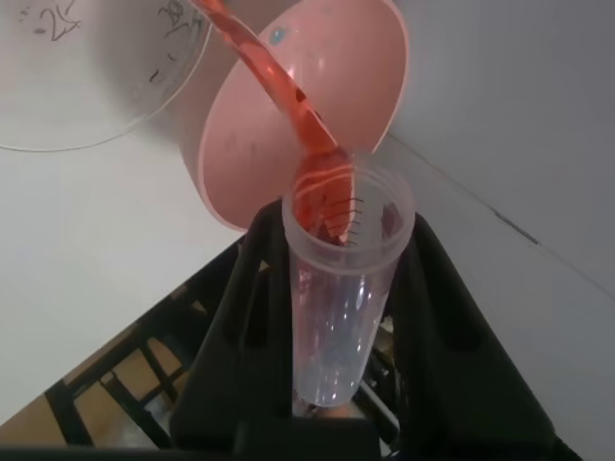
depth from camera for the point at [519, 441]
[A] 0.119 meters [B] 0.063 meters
B
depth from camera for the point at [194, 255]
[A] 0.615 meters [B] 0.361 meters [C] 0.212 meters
B
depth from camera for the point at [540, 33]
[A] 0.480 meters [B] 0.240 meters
B
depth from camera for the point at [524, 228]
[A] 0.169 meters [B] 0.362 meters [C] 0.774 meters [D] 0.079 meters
B
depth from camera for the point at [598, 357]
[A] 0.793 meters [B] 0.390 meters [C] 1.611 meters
B
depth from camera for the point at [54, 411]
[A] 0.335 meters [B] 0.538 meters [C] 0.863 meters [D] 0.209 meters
C
